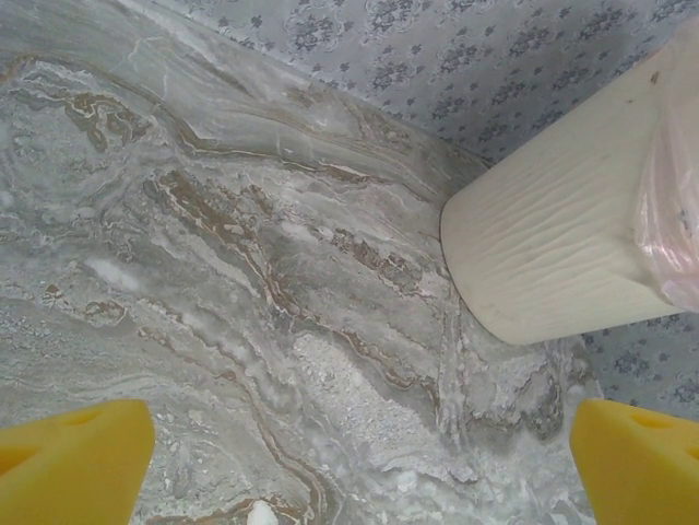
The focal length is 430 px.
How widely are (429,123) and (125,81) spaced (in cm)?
42.5

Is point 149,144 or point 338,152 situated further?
point 338,152

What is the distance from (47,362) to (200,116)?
0.734 ft

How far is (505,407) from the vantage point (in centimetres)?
47.4

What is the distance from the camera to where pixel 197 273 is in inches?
11.98

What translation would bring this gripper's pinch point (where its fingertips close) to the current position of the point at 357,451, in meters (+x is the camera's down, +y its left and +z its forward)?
(0.111, -0.001, 0.239)

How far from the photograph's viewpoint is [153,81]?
0.34 m

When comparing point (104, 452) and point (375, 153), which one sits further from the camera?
point (375, 153)

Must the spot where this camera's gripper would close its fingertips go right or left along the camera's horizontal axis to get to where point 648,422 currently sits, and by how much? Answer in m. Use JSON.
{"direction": "right", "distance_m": 0.052}

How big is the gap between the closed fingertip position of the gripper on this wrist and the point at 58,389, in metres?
0.21

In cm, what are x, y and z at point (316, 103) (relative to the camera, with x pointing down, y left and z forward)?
(-17.6, 4.3, 47.1)

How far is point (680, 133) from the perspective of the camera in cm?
31.9

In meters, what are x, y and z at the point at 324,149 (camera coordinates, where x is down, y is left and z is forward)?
(-0.119, 0.031, 0.450)

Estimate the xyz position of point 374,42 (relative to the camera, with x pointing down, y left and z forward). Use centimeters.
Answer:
(-25.1, -2.2, 48.4)

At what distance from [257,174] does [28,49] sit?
0.17 metres

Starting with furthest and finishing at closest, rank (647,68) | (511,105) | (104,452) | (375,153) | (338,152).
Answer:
(511,105) → (375,153) → (338,152) → (647,68) → (104,452)

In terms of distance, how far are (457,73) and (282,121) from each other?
0.26 meters

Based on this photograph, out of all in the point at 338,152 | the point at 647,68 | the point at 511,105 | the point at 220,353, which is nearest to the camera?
the point at 220,353

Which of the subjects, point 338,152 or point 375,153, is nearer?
point 338,152

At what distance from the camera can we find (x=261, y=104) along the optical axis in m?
0.41

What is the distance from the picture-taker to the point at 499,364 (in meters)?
0.50

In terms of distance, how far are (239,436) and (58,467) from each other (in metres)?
0.23

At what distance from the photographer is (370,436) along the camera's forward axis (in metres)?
0.34

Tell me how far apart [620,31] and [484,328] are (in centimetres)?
41.1

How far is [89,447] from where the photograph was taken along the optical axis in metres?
0.07

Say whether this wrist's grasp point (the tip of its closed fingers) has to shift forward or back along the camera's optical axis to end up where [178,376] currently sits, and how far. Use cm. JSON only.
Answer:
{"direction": "forward", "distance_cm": 17.6}

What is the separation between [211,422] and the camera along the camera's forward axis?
271 mm
